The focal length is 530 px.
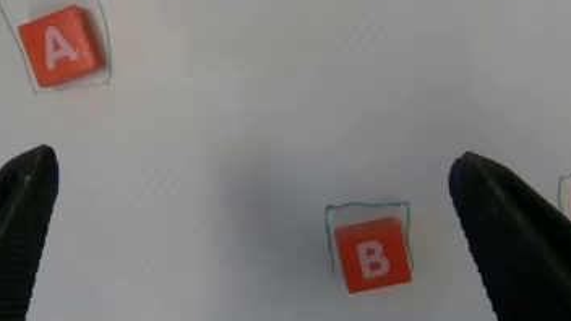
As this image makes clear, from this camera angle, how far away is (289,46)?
0.250m

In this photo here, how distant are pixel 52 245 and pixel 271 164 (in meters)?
0.122

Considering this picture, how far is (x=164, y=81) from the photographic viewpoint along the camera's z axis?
24.9 cm

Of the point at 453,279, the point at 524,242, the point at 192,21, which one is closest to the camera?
the point at 524,242

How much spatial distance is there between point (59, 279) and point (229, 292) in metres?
0.091

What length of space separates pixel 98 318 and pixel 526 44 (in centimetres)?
24.7

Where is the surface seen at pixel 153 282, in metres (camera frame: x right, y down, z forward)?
(-0.069, 0.064, 0.263)

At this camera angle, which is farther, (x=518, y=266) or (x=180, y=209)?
(x=180, y=209)

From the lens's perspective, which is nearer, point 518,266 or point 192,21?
point 518,266

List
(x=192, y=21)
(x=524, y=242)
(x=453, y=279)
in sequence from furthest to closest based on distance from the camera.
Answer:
(x=453, y=279)
(x=192, y=21)
(x=524, y=242)

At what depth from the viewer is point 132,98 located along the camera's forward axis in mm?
250

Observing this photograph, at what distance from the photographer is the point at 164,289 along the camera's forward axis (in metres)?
0.264

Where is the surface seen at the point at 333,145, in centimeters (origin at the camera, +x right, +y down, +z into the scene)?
(2.2, -0.7, 25.7)

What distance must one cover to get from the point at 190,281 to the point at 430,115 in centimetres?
14.2

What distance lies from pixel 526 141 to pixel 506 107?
1.9 centimetres

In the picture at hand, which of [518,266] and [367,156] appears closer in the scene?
[518,266]

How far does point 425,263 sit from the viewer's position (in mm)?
268

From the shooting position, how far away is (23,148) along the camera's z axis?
250mm

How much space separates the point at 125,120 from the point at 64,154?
37 mm

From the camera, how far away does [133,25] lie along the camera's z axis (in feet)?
0.804

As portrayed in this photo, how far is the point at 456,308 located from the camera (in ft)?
0.891

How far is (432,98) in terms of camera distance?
0.840ft

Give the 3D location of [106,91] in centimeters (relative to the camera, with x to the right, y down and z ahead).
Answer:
(-8.8, -3.4, 24.9)
